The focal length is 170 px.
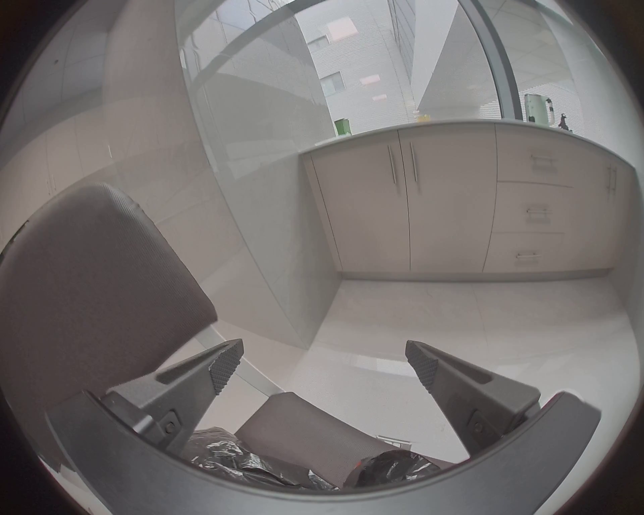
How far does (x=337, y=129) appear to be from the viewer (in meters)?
0.79

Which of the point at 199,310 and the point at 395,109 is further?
the point at 395,109

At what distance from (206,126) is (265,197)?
0.869 ft

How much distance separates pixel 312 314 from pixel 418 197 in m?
0.68

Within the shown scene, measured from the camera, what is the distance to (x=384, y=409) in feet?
1.50

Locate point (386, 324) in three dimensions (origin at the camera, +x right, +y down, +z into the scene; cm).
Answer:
(30.3, 31.0, 75.8)

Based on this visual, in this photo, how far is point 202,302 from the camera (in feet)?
0.53

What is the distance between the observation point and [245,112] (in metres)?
0.40

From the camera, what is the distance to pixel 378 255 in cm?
85.7

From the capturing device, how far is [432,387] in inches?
2.41

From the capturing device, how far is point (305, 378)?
2.097 ft

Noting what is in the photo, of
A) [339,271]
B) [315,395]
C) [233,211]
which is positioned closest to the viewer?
[233,211]

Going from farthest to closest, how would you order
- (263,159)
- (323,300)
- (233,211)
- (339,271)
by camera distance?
(339,271), (323,300), (263,159), (233,211)

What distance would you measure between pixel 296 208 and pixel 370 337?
64.3 cm

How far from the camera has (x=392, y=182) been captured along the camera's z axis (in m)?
0.63

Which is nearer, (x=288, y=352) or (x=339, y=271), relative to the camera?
(x=288, y=352)

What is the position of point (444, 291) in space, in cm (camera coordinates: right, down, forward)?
(65.0, 17.5, 79.3)

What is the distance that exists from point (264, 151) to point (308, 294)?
57.8 centimetres

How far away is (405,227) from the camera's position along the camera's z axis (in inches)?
28.15

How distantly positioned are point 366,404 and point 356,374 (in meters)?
0.13

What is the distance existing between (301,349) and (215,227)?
648 mm

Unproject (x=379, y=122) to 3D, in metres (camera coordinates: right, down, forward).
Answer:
(0.364, -0.858, 0.896)

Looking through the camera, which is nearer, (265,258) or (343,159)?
(265,258)
